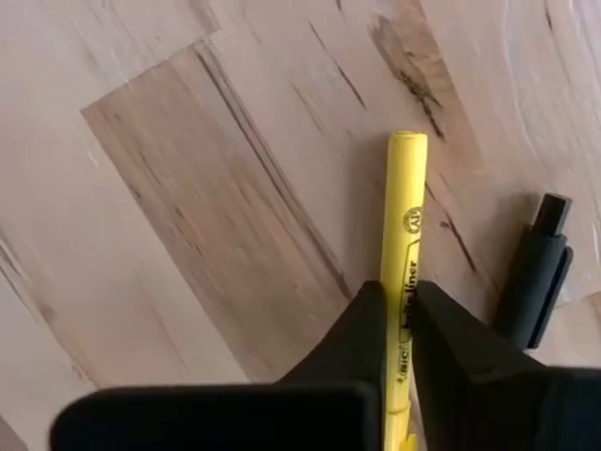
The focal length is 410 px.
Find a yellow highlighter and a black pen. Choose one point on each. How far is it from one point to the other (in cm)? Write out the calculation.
Yellow highlighter: pixel (403, 214), depth ≈ 9.3 cm
Black pen: pixel (536, 271), depth ≈ 9.7 cm
Offset in the image plane ≈ 3.5 cm
Depth offset = 9.7 - 9.3 = 0.4 cm
Total distance = sqrt(offset in the image plane^2 + depth offset^2) = sqrt(3.5^2 + 0.4^2) = 3.5 cm
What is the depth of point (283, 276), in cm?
10.9
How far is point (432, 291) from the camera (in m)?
0.10
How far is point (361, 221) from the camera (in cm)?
10.3
